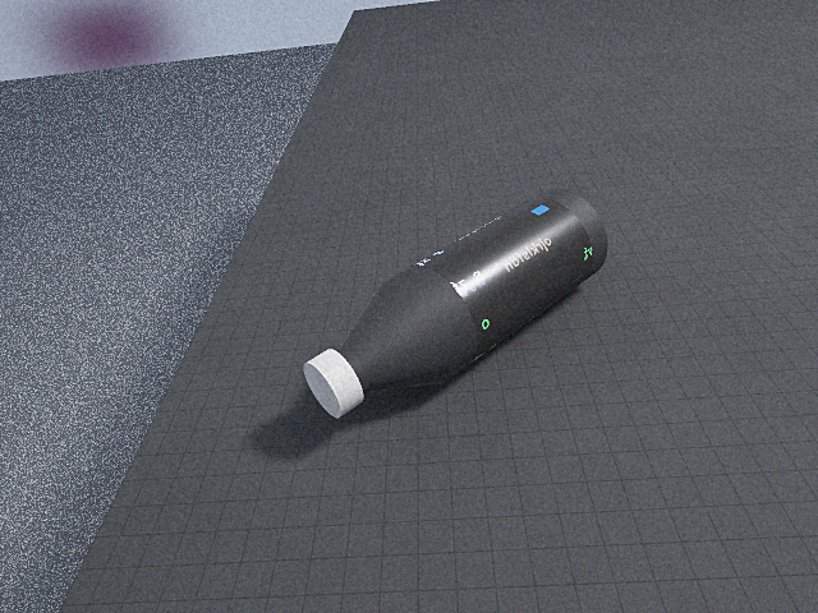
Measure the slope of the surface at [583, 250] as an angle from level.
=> about 71 degrees
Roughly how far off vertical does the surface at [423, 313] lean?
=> about 49 degrees
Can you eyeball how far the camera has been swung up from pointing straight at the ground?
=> about 53 degrees
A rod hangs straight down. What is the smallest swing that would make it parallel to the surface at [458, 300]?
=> about 48 degrees
